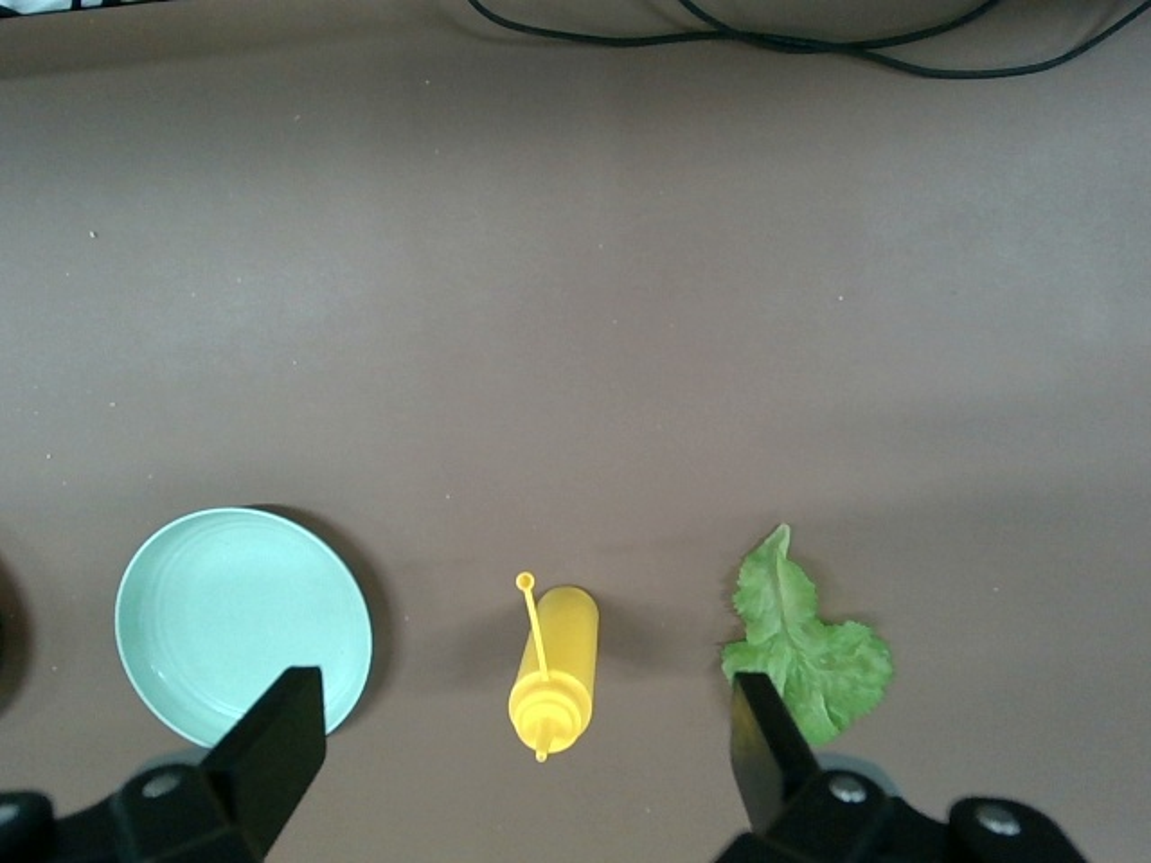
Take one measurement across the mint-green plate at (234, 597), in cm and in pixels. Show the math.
Actual span ≈ 19.7 cm
Edge pixels: (118, 637), (366, 610)
Apparent span = √((366 - 118)² + (637 - 610)²) = 249 px
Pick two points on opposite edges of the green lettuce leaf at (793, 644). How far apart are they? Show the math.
Actual span ≈ 13.8 cm
Edge pixels: (739, 579), (854, 717)
Apparent span = √((854 - 739)² + (717 - 579)²) = 180 px
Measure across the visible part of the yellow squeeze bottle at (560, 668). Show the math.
Actual span ≈ 4.5 cm
Edge pixels: (520, 666), (594, 670)
Apparent span = √((594 - 520)² + (670 - 666)²) = 74 px
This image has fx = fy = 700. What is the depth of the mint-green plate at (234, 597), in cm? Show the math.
Depth = focal length × actual span / apparent span = 700 × 19.7 / 249 = 55.4 cm
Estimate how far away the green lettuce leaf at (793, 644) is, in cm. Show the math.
Depth = focal length × actual span / apparent span = 700 × 13.8 / 180 = 53.7 cm
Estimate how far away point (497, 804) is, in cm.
55.7
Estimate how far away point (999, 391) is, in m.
0.489
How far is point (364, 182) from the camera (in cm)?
49.2
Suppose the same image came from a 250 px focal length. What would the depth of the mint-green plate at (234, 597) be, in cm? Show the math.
Depth = focal length × actual span / apparent span = 250 × 19.7 / 249 = 19.8 cm
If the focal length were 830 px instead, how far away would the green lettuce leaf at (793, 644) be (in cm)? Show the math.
Depth = focal length × actual span / apparent span = 830 × 13.8 / 180 = 63.6 cm
